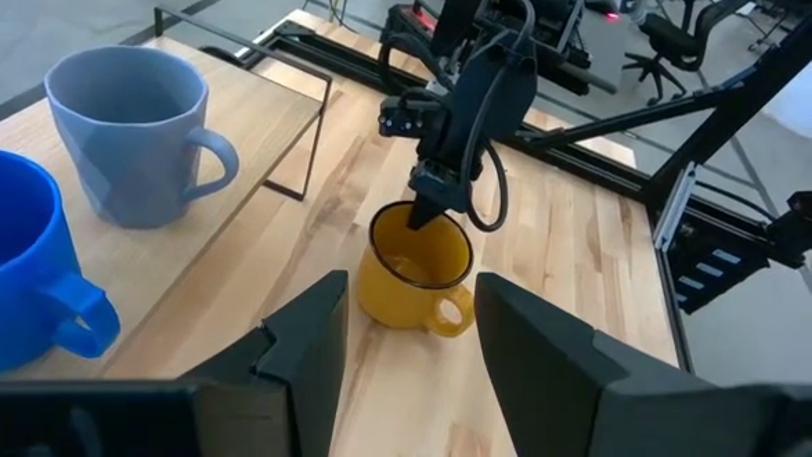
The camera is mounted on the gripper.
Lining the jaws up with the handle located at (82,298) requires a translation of 136 millimeters left and 45 millimeters down.
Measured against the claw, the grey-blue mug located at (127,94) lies left.
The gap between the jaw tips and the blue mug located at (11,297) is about 180 millimeters.
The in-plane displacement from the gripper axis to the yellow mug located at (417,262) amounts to 42 millimeters right and 189 millimeters down.
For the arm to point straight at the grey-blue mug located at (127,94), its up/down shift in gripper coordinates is 28 millimeters up.
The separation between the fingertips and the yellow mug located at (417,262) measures 442 millimeters.
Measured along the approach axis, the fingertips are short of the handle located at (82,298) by 70 millimeters.
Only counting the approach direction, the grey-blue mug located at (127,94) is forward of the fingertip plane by 206 millimeters.
